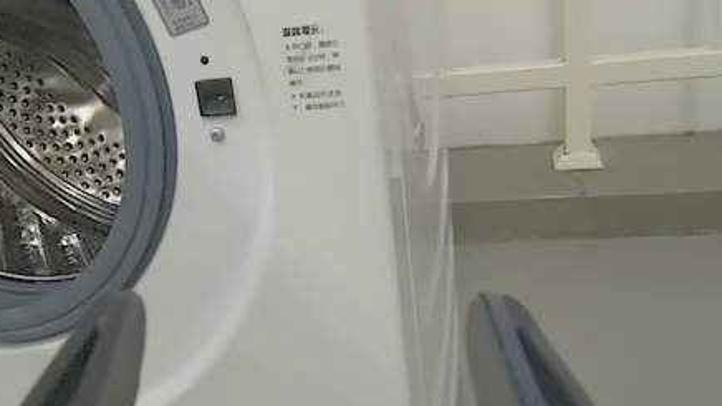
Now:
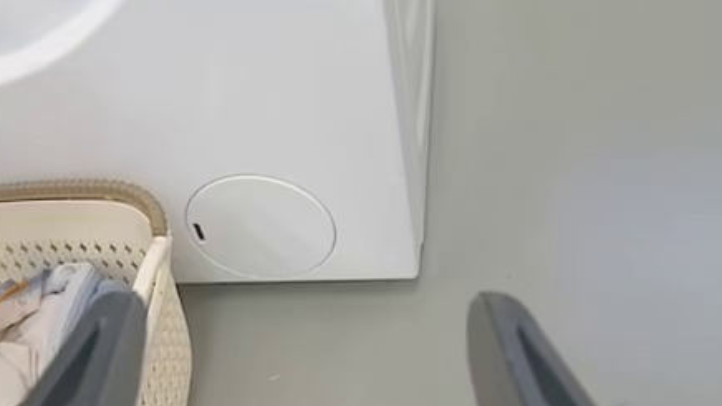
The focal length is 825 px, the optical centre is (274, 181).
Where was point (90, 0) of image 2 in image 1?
[157, 377]
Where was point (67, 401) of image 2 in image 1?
on the gripper
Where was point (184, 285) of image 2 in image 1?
out of view
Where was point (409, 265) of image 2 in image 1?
out of view
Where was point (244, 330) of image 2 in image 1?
out of view
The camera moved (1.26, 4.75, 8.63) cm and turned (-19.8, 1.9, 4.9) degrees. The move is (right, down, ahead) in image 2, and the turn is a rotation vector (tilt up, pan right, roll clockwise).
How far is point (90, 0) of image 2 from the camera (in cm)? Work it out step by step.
Same point in image 1: (157, 377)
Lens distortion: small
Corrected for the turn = (157, 377) rotated by (19.8, -1.9, -4.9) degrees = (136, 99)
Disparity in y = 99 - 0 = 99 px
Pixels from centre = 99 - 181 = -82 px
Depth = (focal length · move down - pixels from centre · move ahead) / disparity = (825 · 4.75 - (-82) · 8.63) / 99 = (3918.75 - (-707.66)) / 99 = 4626.41 / 99 = 46.7 cm
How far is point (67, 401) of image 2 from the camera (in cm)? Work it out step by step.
Same point in image 1: it moves with the camera, so can't triangulate
Estimated depth ≈ 8.6 cm
